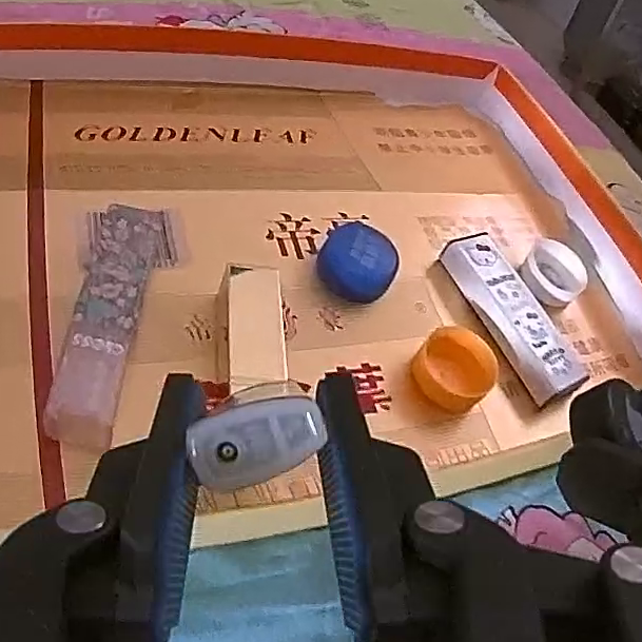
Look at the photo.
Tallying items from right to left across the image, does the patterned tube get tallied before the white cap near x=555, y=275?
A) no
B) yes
A
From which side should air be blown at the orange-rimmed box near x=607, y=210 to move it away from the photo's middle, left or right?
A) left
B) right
A
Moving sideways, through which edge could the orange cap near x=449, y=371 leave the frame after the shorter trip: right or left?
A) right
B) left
A
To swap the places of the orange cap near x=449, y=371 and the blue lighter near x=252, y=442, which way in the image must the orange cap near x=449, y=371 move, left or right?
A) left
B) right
A
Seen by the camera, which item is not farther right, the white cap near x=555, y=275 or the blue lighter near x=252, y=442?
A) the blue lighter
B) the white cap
A
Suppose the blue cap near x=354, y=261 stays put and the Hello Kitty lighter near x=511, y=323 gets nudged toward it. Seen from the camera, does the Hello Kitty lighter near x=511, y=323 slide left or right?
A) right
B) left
B
